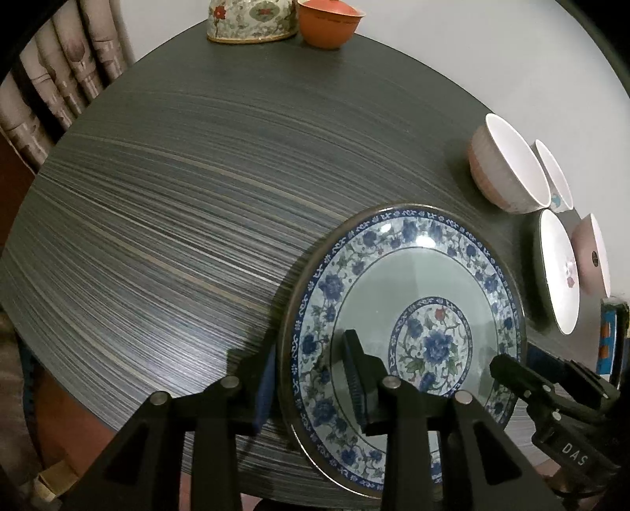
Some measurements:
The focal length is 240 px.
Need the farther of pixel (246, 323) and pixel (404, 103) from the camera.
Pixel (404, 103)
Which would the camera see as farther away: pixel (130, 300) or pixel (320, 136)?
Pixel (320, 136)
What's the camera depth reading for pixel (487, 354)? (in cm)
14.4 centimeters
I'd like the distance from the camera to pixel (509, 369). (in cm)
10.6 centimeters
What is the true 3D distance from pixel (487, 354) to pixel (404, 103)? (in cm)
27.0 centimeters
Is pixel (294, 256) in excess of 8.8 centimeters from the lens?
Yes
